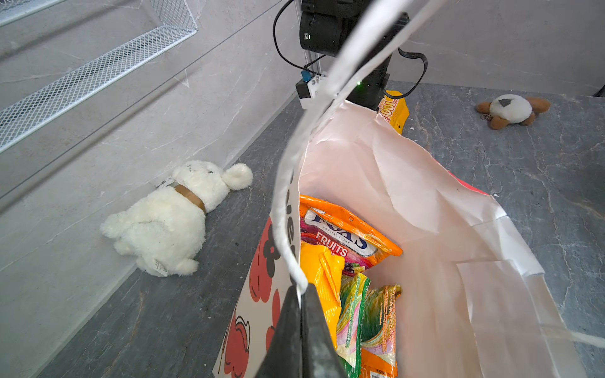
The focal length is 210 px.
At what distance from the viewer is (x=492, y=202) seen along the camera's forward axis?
0.173 metres

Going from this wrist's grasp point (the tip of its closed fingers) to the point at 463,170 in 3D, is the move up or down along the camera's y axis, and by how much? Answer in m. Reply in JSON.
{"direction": "up", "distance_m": 0.065}

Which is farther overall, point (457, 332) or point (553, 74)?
point (553, 74)

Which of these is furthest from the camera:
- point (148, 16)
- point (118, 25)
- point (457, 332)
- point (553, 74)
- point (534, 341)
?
point (553, 74)

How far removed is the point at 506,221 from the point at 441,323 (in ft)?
0.345

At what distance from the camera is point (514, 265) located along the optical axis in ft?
0.521

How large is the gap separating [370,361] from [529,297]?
0.141 meters

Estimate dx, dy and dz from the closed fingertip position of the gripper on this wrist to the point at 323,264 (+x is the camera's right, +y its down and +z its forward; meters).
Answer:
(0.020, 0.021, 0.096)

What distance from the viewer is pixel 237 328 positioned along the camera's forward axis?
0.513 feet

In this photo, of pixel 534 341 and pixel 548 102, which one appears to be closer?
pixel 534 341

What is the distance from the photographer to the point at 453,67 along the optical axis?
582mm

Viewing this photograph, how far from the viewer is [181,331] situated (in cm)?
34.9

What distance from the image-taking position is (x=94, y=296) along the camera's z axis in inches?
16.56

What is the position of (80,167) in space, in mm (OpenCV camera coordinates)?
(-381, -17, 362)

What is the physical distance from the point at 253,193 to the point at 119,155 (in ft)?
0.858

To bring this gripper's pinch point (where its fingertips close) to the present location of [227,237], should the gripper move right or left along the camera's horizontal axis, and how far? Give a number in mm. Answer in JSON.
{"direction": "left", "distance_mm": 155}

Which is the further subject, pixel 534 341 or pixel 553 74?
pixel 553 74

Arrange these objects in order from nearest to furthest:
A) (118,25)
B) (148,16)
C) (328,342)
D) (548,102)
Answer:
(328,342) < (118,25) < (148,16) < (548,102)

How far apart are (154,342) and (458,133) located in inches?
27.07

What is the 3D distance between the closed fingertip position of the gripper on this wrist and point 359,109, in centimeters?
13.1

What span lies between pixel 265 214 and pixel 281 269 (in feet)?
1.150

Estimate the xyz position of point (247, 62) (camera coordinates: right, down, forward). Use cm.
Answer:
(-15.0, -29.5, 57.4)

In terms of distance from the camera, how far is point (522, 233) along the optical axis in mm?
319

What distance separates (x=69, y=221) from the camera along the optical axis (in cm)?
36.9

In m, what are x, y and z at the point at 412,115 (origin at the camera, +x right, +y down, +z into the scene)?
(0.273, -0.147, 0.524)

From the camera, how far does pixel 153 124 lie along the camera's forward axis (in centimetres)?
43.4

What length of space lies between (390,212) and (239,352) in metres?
0.173
